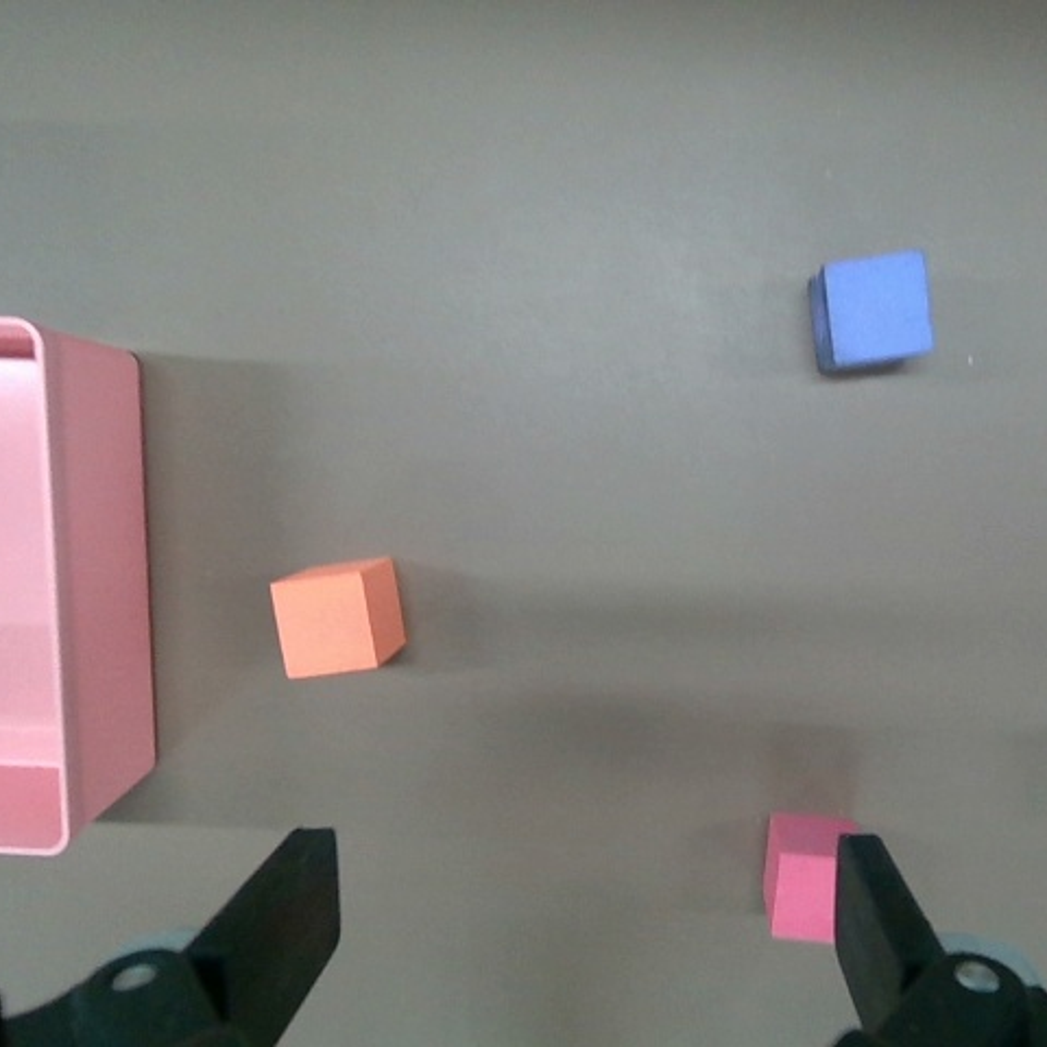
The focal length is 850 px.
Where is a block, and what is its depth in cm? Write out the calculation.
Pixel: (339, 611)
Opposite edges: (279, 628), (399, 608)
Size in pixels = √((399 − 279)² + (628 − 608)²) = 122 px
Actual size ≈ 7.7 cm
Distance from the camera = focal length × actual size / size in pixels = 850 × 7.7 / 122 = 53.6 cm
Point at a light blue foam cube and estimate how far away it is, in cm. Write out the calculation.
Pixel: (871, 315)
Opposite edges: (864, 258), (878, 367)
Size in pixels = √((878 − 864)² + (367 − 258)²) = 110 px
Actual size ≈ 6.3 cm
Distance from the camera = focal length × actual size / size in pixels = 850 × 6.3 / 110 = 48.7 cm
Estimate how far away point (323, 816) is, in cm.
61.3
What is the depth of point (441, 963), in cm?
62.3
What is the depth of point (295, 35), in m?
0.548
